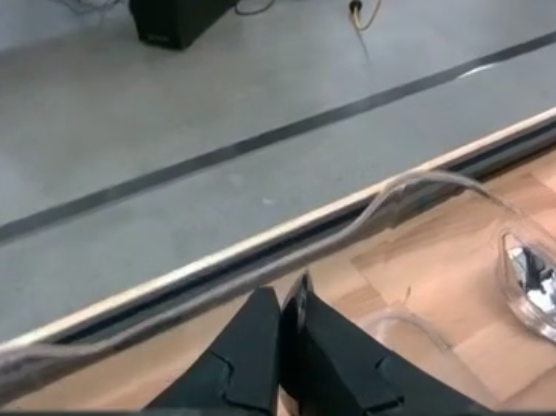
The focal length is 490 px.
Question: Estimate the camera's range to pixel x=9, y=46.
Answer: 2.374 m

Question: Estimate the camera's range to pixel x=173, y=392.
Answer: 0.061 m

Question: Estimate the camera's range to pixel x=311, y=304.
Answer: 0.095 m

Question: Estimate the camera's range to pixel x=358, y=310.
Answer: 0.319 m

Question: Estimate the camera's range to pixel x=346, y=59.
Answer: 2.184 m

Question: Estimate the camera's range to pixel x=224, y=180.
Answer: 1.656 m

